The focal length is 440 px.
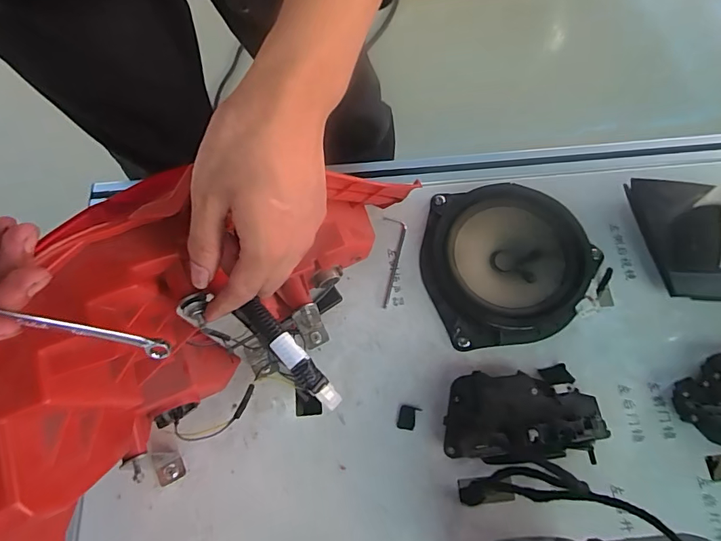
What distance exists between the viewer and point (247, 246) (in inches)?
9.20

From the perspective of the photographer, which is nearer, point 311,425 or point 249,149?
point 249,149

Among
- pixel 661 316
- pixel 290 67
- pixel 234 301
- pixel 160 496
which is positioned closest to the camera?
pixel 290 67

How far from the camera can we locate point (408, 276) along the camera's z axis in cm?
48.5

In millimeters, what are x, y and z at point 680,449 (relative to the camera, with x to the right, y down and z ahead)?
(305, 170, 420)

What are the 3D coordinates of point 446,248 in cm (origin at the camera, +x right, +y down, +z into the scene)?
(9.2, -2.3, 46.8)

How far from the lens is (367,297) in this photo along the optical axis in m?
0.476

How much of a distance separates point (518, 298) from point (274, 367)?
26.1 centimetres

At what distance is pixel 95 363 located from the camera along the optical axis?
26.9 centimetres

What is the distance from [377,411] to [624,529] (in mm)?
242

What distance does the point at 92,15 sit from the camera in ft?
1.251

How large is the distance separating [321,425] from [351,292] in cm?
13.9

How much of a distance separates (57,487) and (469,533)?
1.067ft

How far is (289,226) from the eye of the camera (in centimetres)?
23.5

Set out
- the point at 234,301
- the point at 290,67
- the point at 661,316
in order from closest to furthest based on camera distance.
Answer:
the point at 290,67 < the point at 234,301 < the point at 661,316

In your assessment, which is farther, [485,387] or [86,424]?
[485,387]

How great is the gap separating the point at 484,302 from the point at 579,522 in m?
0.219

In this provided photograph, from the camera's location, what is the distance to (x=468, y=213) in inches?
18.99

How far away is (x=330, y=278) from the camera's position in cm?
43.5

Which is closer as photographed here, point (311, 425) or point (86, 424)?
point (86, 424)

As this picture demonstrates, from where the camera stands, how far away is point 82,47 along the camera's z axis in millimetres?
397

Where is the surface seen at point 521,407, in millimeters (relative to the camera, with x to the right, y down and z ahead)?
(145, 124, 399)

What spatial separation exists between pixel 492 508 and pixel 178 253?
34.7 centimetres
